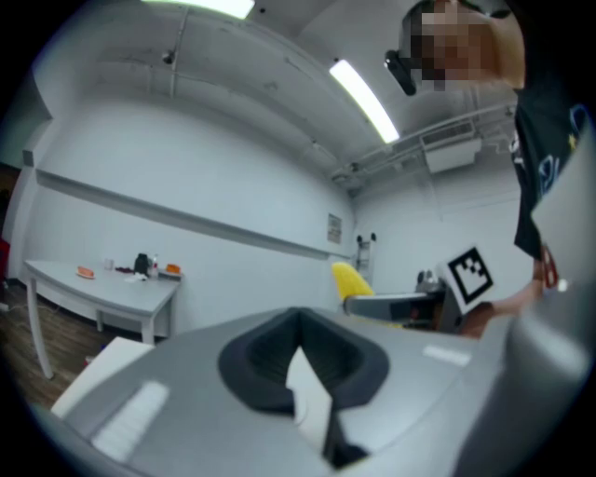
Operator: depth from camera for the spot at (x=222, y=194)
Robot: about 1.50 m
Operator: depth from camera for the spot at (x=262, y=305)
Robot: about 1.75 m
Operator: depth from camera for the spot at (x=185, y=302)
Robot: about 1.21 m
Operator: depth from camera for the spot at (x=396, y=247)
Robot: about 2.29 m
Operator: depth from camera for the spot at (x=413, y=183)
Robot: about 2.19 m
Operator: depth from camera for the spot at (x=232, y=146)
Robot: about 1.59 m
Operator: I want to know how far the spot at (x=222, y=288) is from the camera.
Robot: about 1.48 m
